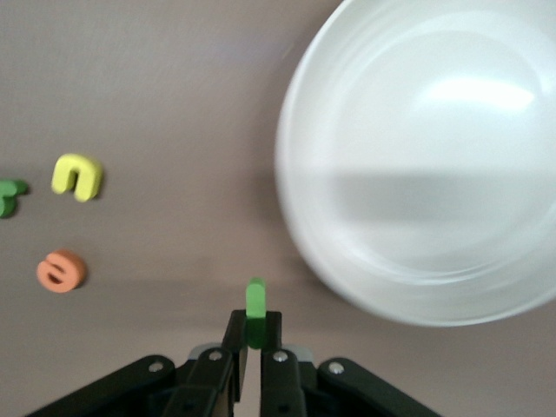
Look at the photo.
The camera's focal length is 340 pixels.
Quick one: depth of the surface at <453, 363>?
approximately 229 mm
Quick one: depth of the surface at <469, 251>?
approximately 205 mm
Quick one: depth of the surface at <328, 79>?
approximately 173 mm
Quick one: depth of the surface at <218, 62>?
approximately 184 mm
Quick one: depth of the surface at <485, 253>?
approximately 205 mm
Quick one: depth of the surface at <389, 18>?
approximately 168 mm
